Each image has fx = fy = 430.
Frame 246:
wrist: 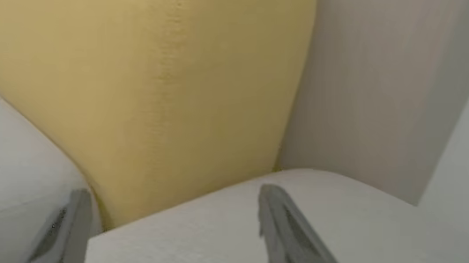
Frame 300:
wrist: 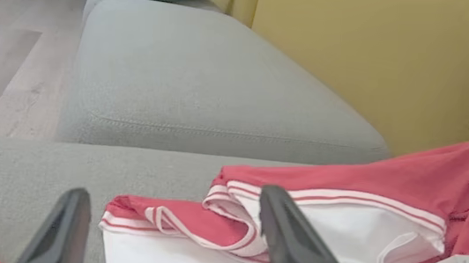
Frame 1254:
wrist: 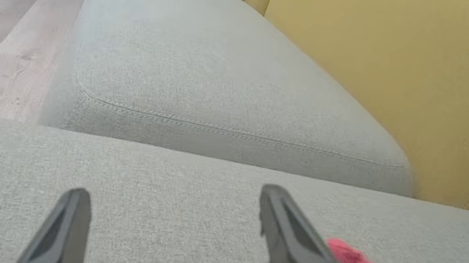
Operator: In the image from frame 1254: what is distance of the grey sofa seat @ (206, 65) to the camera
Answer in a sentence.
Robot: Seen from the camera, the grey sofa seat @ (206, 65) lies at a depth of 0.675 m.
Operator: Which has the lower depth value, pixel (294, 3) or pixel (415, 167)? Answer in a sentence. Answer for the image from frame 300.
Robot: Between pixel (294, 3) and pixel (415, 167), the one closer to the camera is pixel (415, 167).
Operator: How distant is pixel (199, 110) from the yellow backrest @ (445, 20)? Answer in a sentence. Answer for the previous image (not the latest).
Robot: The estimated distance from pixel (199, 110) to the yellow backrest @ (445, 20) is 0.441 m.
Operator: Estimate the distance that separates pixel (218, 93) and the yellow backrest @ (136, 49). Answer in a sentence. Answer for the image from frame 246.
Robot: distance from pixel (218, 93) to the yellow backrest @ (136, 49) is roughly 0.117 m
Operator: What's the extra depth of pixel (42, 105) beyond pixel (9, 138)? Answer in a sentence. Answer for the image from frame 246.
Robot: Along the viewing axis, pixel (42, 105) lies beyond pixel (9, 138) by 0.106 m.
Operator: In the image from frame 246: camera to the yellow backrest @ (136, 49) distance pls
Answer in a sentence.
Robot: The camera's distance to the yellow backrest @ (136, 49) comes out to 0.499 m.
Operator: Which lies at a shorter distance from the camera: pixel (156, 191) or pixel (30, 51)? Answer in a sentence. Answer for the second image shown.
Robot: Between pixel (156, 191) and pixel (30, 51), the one closer to the camera is pixel (156, 191).
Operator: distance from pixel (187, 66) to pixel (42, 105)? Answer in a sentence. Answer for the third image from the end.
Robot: A string stretched from pixel (187, 66) to pixel (42, 105) would measure 0.295 m.
